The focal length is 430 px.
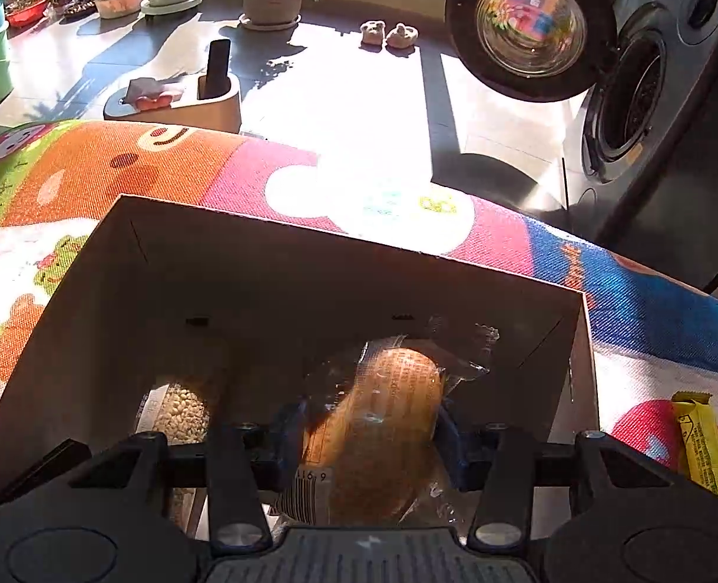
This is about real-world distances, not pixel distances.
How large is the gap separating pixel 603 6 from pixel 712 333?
1112 millimetres

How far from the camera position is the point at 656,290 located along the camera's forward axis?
25.5 cm

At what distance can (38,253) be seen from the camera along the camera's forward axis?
0.229 m

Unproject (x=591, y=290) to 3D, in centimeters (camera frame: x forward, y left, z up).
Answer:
(24.5, -14.3, 0.1)

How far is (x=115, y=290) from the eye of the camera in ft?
0.545

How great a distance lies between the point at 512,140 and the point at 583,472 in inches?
57.26

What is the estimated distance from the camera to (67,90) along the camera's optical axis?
1303mm

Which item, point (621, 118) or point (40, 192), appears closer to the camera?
point (40, 192)

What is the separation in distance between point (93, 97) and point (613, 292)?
66.29 inches

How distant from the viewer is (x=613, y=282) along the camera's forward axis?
25.2cm

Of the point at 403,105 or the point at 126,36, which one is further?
the point at 126,36

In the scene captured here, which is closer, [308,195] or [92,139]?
[308,195]

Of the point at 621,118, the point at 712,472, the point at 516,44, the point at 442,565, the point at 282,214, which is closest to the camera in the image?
the point at 442,565

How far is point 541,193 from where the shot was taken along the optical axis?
1.207m

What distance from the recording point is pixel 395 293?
17.2 cm

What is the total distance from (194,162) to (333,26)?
71.01 inches

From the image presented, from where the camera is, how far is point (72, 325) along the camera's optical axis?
5.62 inches

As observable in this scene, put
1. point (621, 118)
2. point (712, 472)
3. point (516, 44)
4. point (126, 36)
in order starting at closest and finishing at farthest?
1. point (712, 472)
2. point (621, 118)
3. point (516, 44)
4. point (126, 36)

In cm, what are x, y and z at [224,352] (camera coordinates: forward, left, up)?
(19.3, 6.1, -2.8)

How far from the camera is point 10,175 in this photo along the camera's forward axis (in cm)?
29.8

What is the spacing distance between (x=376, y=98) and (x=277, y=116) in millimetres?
344

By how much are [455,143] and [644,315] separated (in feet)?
3.773

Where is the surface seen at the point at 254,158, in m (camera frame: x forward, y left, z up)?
(0.281, 0.070, 0.089)
